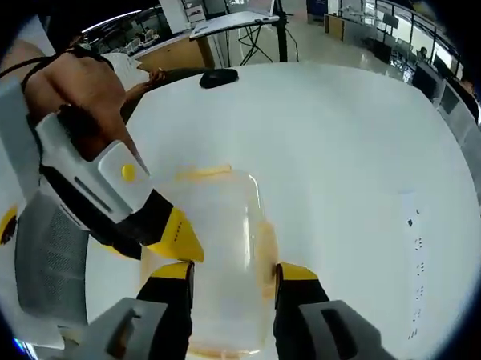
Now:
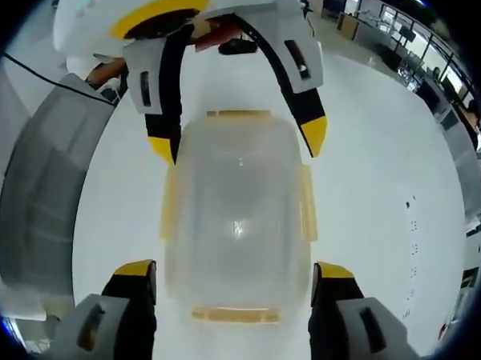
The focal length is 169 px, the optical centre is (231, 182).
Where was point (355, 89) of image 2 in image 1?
[343, 100]
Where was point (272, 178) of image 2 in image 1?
[249, 224]
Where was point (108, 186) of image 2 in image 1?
hidden
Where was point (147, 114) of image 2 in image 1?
moved
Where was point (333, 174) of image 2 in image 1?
[316, 209]
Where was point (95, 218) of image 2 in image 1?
[102, 260]
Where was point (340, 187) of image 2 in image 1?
[325, 223]
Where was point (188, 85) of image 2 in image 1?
[172, 129]
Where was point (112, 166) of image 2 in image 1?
hidden
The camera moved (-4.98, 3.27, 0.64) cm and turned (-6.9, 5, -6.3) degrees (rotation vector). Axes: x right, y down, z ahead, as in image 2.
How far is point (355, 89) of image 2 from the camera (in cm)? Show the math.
Same point in image 1: (343, 100)
Lens distortion: too large to triangulate
Depth by eye ~ 27.5 cm
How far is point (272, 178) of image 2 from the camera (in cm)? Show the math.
Same point in image 1: (249, 224)
Lens distortion: small
With the camera's turn undone = (249, 224) rotated by (6.9, -5, 6.3) degrees = (230, 204)
Shift in x = 230 - 272 = -42 px
Pixels from centre = 230 - 231 = -1 px
Depth = (focal length * move right - pixels from centre * move ahead) / shift = (169 * (-4.98) - (-1) * 0.64) / (-42) = (-841.62 - (-0.64)) / (-42) = -840.98 / (-42) = 20.0 cm
